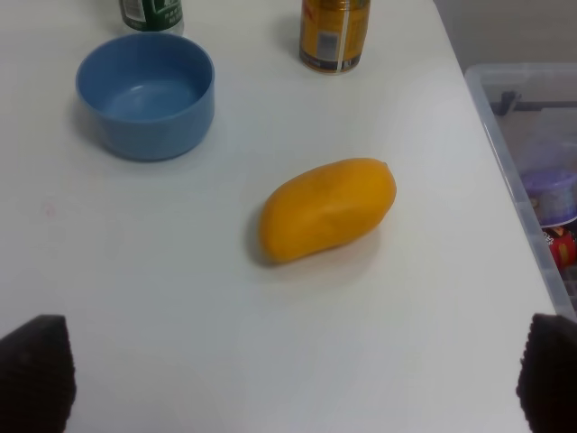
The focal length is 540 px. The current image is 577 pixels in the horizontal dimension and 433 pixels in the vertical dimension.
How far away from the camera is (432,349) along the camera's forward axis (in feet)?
1.278

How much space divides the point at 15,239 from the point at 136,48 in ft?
0.649

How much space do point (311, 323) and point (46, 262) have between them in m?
0.208

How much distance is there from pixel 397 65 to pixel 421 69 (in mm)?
26

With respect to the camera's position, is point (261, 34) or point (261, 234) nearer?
point (261, 234)

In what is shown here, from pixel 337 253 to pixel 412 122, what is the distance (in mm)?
171

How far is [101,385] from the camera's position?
0.366 metres

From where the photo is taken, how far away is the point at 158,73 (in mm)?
520

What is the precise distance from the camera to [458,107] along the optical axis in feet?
1.770

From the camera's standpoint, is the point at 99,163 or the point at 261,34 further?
the point at 261,34

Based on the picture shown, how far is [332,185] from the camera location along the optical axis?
40.9 cm

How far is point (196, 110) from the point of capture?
454mm

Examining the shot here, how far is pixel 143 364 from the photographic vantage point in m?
0.376

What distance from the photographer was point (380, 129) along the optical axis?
51.9 centimetres

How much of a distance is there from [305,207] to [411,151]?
15.4 centimetres

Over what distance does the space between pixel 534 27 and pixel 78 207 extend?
58.0 centimetres

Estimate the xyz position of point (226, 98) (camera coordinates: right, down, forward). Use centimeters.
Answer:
(-5.8, -11.9, 53.5)

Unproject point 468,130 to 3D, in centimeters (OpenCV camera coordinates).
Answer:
(17.4, -8.5, 52.1)

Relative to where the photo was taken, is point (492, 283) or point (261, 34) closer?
point (492, 283)

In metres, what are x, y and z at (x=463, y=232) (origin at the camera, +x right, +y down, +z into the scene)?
(0.147, 0.010, 0.450)

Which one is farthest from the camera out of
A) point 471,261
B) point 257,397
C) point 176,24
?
point 176,24

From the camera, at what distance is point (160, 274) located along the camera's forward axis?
41.7 cm

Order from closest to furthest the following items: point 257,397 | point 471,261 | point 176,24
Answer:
point 257,397
point 471,261
point 176,24
